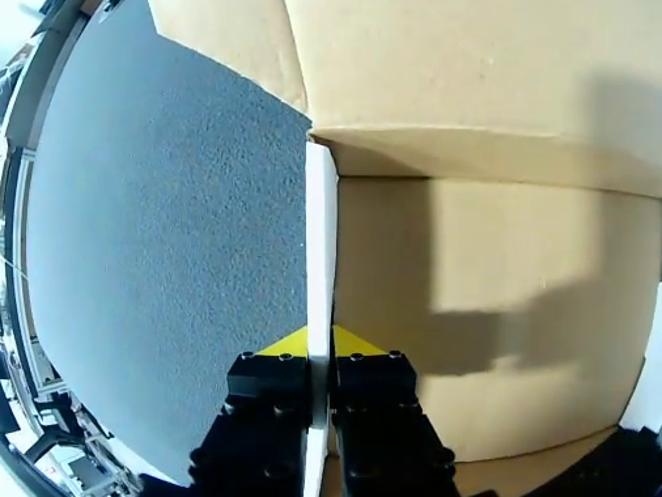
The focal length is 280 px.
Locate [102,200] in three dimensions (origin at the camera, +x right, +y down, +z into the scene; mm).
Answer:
(-170, -32, 152)

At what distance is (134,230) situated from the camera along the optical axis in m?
0.140

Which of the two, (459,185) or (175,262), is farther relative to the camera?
(175,262)

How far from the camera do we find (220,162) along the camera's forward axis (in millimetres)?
122

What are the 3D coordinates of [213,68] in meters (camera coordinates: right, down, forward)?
(-0.067, -0.103, 0.124)

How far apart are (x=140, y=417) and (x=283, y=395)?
18.5 cm

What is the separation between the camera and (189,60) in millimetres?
130

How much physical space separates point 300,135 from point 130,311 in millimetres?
153

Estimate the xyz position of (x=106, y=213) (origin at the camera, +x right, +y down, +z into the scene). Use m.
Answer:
(-0.161, -0.022, 0.150)

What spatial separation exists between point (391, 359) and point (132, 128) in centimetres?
20.5

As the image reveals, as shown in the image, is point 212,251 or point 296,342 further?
point 212,251

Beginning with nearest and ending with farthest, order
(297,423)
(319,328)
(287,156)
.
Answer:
(297,423), (319,328), (287,156)

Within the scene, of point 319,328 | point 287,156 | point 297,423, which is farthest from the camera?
point 287,156

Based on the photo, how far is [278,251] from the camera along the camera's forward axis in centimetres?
11.5

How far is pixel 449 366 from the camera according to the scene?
0.103 meters

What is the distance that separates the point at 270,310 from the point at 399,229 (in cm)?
6.4

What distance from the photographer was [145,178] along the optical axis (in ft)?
0.449

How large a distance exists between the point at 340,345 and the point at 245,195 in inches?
3.02

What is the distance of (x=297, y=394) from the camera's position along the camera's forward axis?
6.9 centimetres

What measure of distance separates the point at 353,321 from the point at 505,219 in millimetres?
75

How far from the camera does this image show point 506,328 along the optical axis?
9.6 cm

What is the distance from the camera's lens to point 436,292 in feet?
0.337
